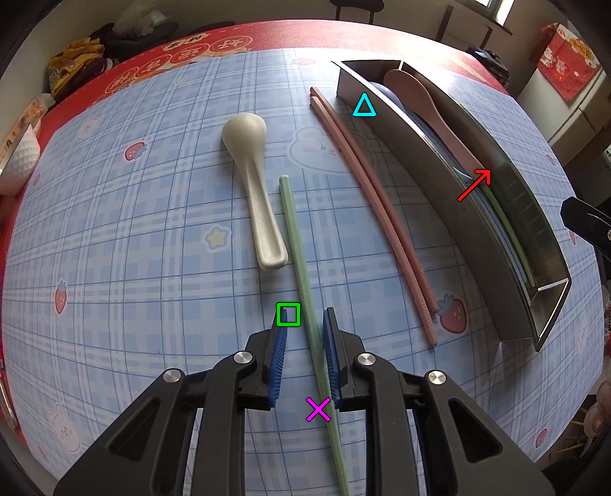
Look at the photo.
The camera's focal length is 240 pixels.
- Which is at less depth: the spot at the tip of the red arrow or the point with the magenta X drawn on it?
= point with the magenta X drawn on it
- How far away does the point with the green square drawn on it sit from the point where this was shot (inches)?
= 5.1
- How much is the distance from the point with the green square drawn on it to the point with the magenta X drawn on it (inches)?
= 2.4
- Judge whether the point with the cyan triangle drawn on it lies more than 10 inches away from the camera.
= No
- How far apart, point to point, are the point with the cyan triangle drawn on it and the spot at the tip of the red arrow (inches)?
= 5.1
